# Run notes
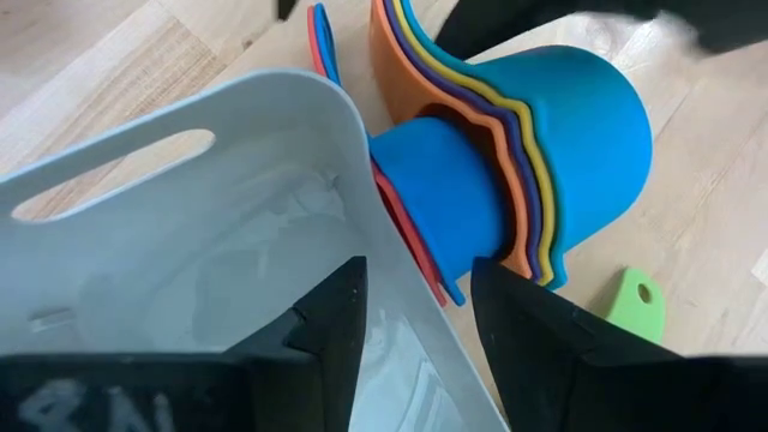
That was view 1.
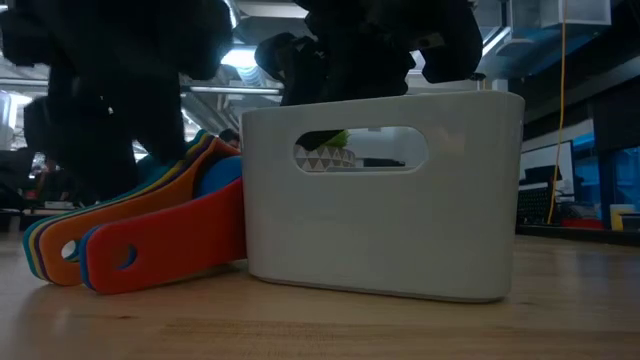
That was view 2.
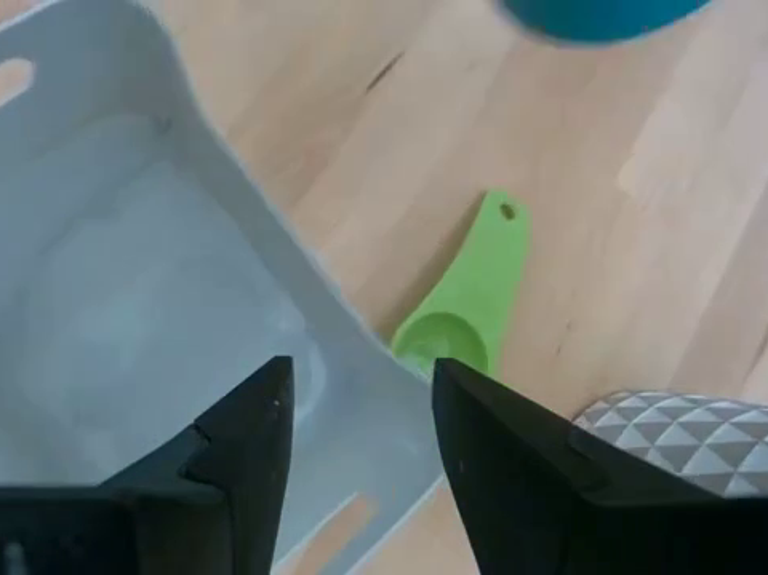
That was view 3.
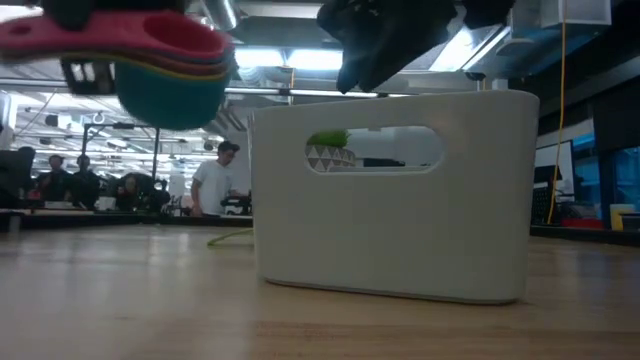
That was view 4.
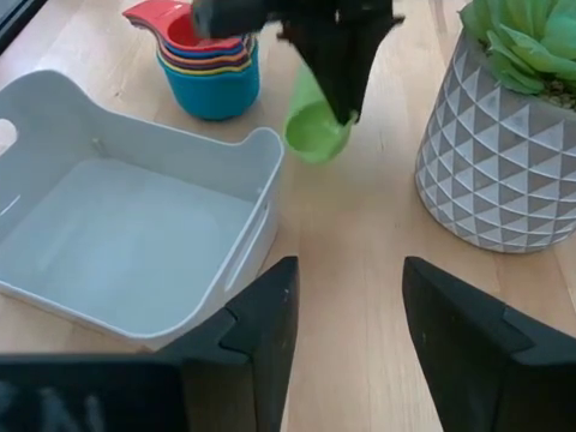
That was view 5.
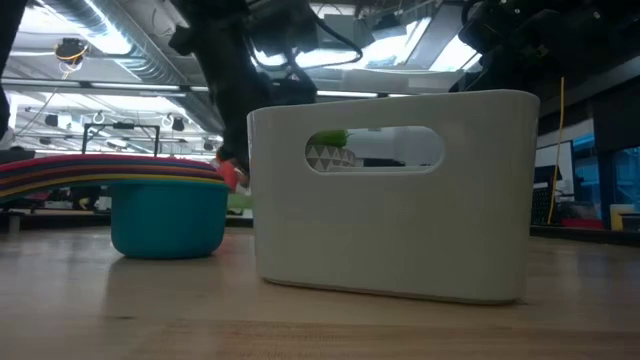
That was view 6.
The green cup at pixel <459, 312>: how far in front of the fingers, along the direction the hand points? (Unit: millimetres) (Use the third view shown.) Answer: 124 mm
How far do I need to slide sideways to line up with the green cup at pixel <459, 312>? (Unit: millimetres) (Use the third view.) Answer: right 56 mm
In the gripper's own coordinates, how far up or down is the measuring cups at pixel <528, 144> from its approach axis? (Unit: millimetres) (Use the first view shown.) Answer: up 35 mm
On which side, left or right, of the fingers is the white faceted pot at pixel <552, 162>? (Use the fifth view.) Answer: right
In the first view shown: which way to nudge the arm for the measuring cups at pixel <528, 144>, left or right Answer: right
